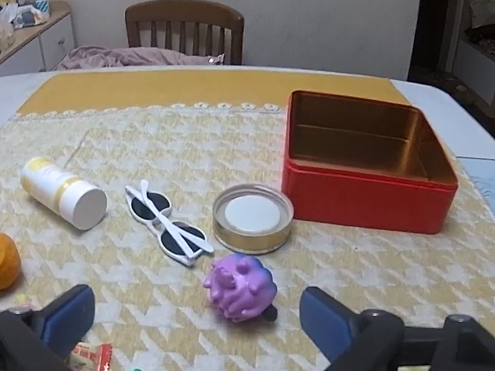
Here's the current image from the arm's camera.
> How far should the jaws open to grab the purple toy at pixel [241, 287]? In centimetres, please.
4.8 centimetres
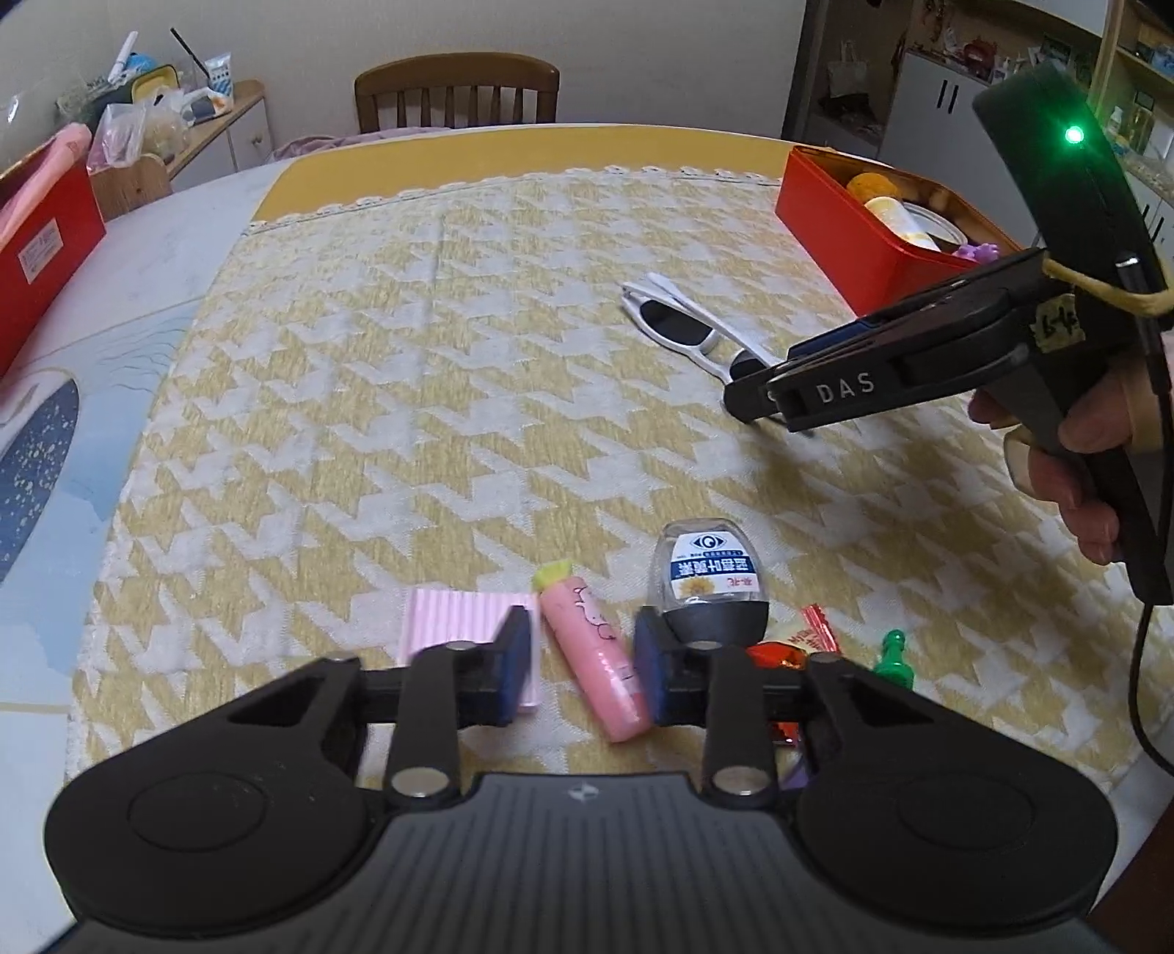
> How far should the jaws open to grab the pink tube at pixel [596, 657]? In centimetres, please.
1.6 centimetres
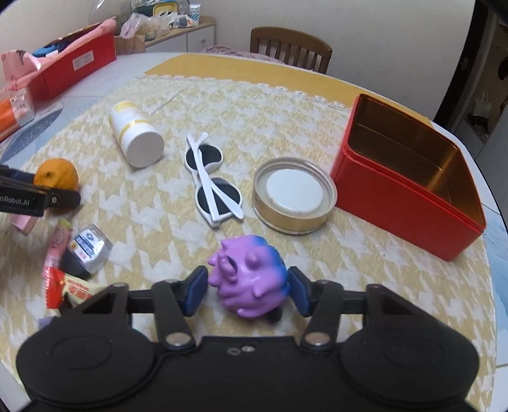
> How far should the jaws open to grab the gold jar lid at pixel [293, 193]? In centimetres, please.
7.5 centimetres
